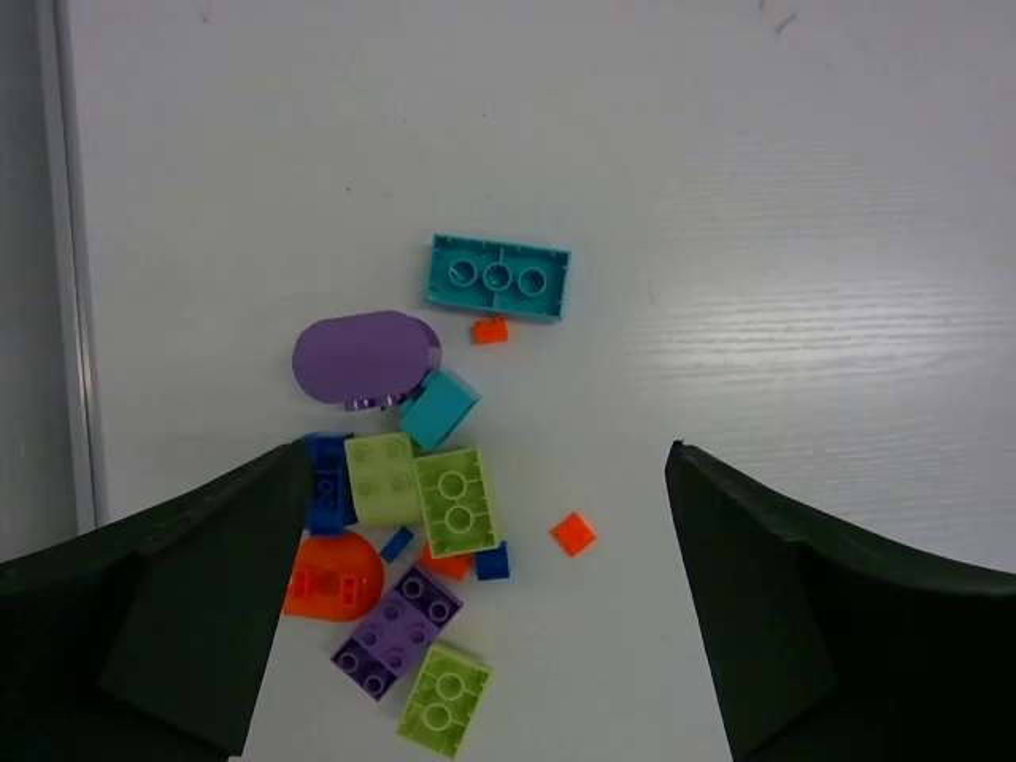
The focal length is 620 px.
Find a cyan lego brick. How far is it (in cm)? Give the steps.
Pixel: (488, 277)
Opposite edges: (431, 270), (565, 287)
Size in pixels = sqrt((565 - 431)^2 + (287 - 270)^2) = 135 px
Physical size ≈ 6.3 cm
Distance from the camera = focal length * physical size / size in pixels = 620 * 6.3 / 135 = 28.9 cm
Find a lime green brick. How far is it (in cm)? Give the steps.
Pixel: (450, 686)
Opposite edges: (414, 687), (474, 713)
Size in pixels = sqrt((474 - 414)^2 + (713 - 687)^2) = 65 px
Physical size ≈ 3.0 cm
Distance from the camera = focal length * physical size / size in pixels = 620 * 3.0 / 65 = 28.6 cm
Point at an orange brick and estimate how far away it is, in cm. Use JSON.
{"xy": [573, 532], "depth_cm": 30.1}
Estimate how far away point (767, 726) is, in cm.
9.3
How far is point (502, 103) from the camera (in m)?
0.302
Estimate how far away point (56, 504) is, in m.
0.338
